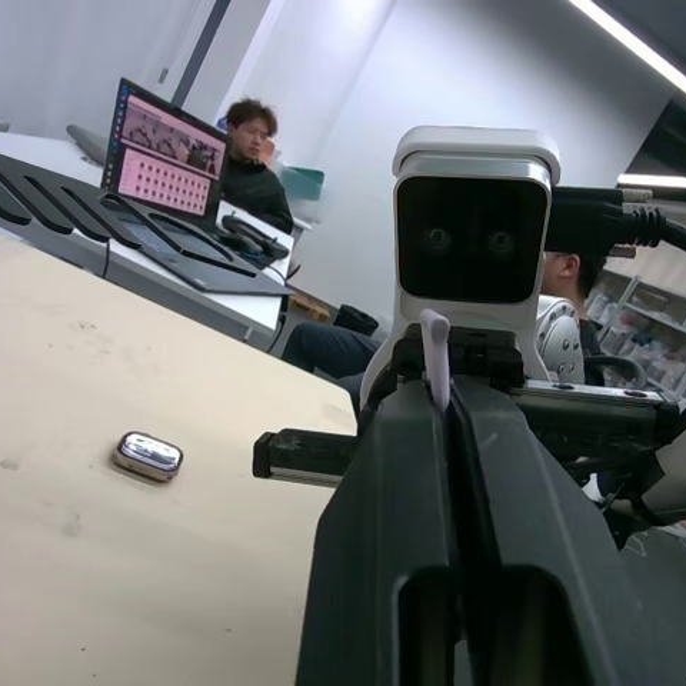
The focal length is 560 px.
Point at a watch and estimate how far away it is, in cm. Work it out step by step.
Pixel: (149, 455)
Edges: (117, 444), (179, 469)
Size in pixels = sqrt((179 - 117)**2 + (469 - 444)**2) = 67 px
True size ~ 4.1 cm
Distance = focal length * true size / size in pixels = 560 * 4.1 / 67 = 34.3 cm
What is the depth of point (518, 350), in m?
0.158
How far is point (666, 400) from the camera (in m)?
0.150
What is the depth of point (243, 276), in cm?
106.3
